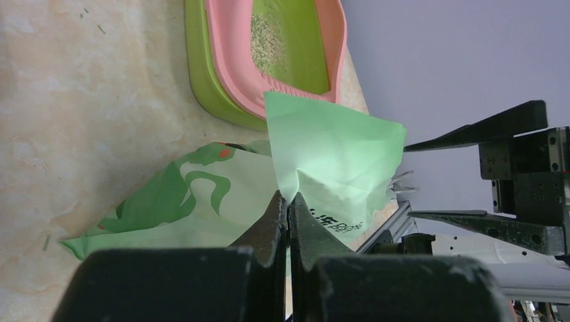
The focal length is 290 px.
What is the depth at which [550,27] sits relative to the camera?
65.9cm

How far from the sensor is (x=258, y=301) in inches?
1.69

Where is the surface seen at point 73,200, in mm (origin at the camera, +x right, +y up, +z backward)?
(-215, -40, -285)

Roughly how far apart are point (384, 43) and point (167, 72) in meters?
0.714

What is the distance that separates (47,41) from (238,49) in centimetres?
20.0

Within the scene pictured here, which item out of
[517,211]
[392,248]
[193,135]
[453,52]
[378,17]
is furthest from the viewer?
[378,17]

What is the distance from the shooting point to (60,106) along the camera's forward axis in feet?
0.972

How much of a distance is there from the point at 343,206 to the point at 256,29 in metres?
0.496

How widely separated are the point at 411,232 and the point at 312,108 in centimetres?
87.4

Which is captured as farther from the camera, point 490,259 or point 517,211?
point 490,259

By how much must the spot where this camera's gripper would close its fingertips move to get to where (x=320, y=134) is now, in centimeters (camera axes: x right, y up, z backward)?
(1.6, 3.3, -0.3)

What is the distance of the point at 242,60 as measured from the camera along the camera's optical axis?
0.355m

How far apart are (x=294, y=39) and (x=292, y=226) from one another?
0.599 m

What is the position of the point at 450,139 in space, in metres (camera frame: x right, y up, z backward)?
(0.153, 0.021, -0.276)

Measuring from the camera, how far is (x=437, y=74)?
81.7 cm

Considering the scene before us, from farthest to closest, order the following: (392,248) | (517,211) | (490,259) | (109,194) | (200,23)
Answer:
(392,248), (490,259), (200,23), (109,194), (517,211)

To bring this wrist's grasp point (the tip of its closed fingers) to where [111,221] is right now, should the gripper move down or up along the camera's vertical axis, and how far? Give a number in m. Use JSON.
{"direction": "down", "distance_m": 0.043}

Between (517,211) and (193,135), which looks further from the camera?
(193,135)

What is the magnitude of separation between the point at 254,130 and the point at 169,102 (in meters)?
0.148

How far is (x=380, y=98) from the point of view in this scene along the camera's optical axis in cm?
92.8

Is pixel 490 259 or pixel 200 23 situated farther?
pixel 490 259

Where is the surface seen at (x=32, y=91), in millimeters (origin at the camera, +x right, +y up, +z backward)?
(-252, 68, -281)

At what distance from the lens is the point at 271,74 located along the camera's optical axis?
1.856ft

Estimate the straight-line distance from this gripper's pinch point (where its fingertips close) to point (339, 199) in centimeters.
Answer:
2.7

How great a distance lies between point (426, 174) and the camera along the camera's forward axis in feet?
2.923

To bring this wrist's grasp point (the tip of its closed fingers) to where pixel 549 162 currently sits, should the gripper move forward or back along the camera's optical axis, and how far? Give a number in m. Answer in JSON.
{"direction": "forward", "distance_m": 0.080}

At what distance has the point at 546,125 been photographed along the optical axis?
21.9 cm
